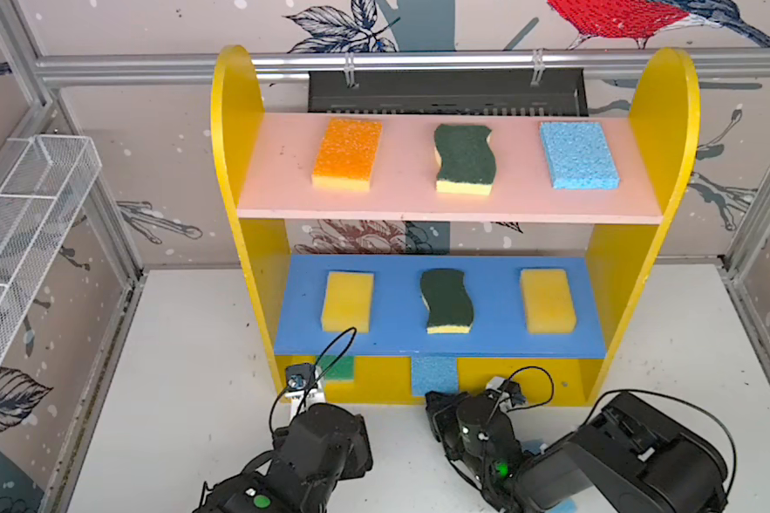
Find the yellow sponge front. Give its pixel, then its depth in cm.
(550, 304), 96.2 cm
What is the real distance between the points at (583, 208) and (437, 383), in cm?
40.7
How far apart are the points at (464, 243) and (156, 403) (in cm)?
63.6
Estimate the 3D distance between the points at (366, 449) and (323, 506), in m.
0.134
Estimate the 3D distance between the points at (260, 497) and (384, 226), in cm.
71.7
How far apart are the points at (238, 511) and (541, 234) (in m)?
0.848
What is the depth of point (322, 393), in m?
0.746
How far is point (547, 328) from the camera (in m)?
0.940
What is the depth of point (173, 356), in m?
1.108
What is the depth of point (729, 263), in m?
1.252
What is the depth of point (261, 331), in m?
0.896
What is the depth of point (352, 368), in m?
1.050
